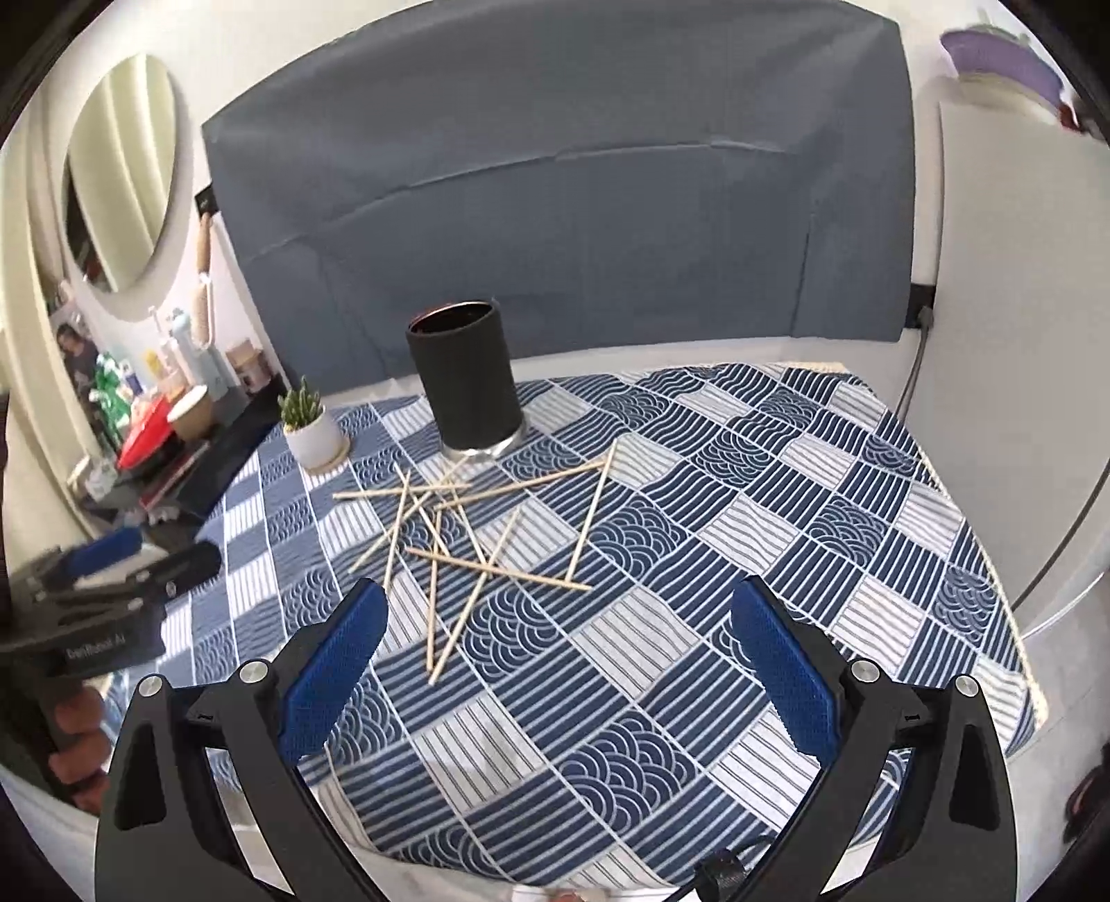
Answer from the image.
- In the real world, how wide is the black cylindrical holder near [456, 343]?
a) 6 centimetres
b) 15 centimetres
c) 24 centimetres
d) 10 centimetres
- d) 10 centimetres
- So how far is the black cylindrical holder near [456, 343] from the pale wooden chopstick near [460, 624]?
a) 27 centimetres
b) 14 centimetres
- a) 27 centimetres
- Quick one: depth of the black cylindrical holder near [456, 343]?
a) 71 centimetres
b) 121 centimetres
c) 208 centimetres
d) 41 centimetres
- d) 41 centimetres
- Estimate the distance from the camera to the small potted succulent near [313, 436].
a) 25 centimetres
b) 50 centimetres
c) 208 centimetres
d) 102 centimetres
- b) 50 centimetres
